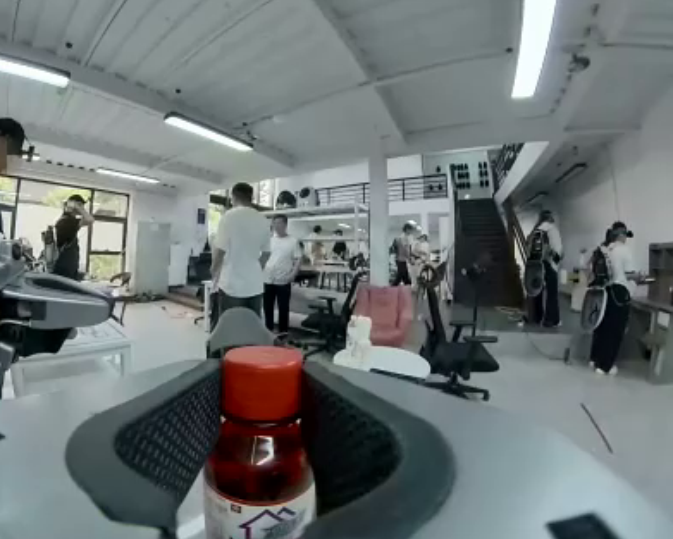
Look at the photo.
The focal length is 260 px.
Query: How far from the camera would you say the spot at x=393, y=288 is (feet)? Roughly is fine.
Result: 11 ft
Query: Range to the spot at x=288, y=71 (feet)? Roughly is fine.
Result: 7 ft
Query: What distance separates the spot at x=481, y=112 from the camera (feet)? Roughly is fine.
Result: 9 ft
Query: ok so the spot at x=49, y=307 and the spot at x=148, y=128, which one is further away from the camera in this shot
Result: The spot at x=148, y=128
